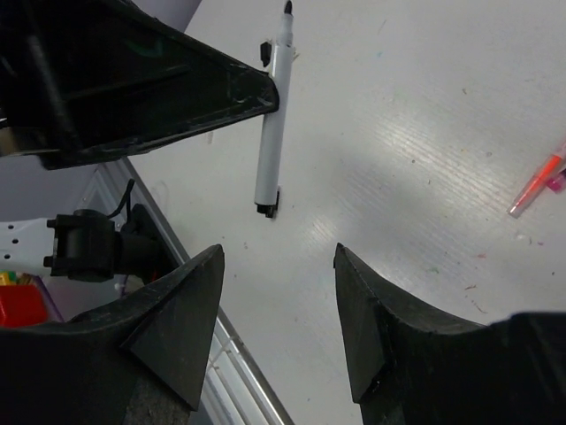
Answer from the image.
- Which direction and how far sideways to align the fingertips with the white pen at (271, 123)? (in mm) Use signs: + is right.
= -3
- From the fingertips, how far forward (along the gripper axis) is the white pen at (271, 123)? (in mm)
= 41
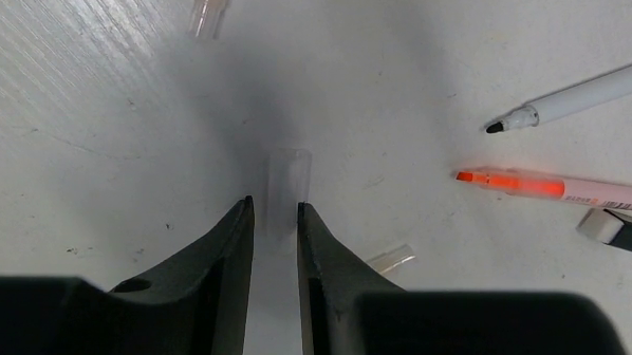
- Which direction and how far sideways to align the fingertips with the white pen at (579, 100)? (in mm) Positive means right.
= 112
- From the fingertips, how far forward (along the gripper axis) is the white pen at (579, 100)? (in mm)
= 34
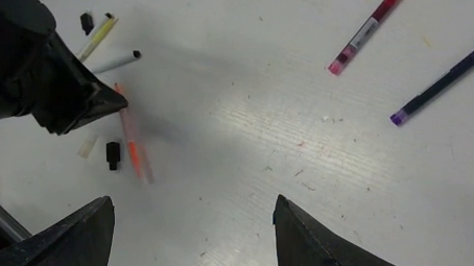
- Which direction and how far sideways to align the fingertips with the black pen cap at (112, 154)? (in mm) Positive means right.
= -110
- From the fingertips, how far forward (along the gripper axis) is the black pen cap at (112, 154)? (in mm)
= 235
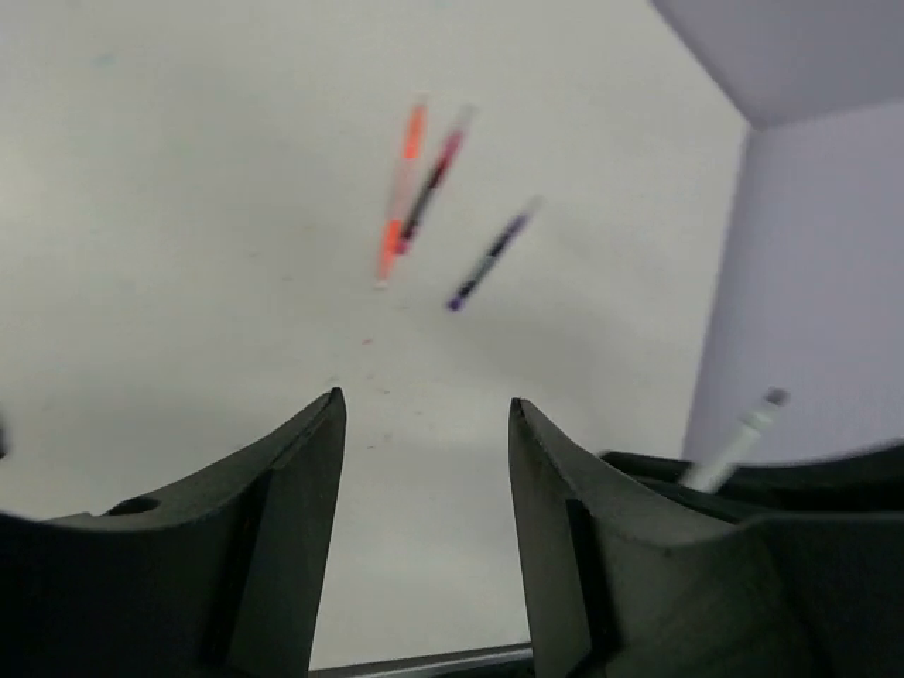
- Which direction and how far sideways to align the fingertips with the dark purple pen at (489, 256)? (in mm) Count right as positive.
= 37
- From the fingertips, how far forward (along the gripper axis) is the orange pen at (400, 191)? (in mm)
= 277
